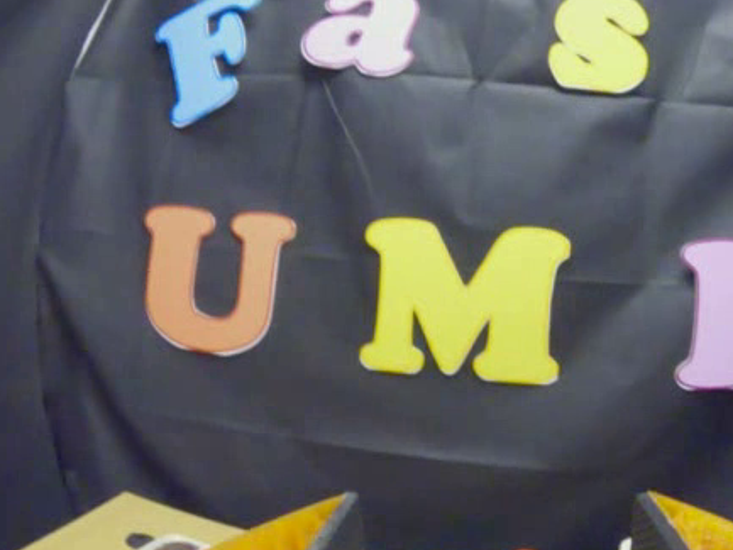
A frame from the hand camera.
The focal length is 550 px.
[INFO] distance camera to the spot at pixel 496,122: 37 in
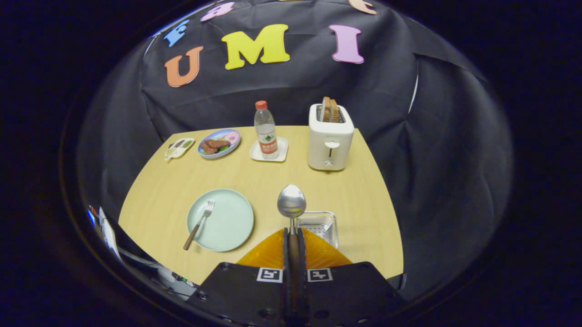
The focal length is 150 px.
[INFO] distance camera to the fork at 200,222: 13 in
